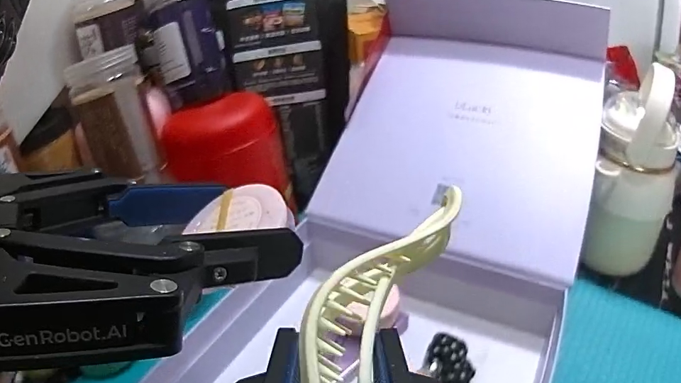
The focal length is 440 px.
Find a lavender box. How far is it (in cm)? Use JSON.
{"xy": [482, 98], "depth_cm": 35.6}
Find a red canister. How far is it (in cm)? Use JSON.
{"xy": [225, 139], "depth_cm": 32.6}
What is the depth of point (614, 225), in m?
0.32
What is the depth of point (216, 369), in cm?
30.3
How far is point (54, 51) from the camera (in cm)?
31.5
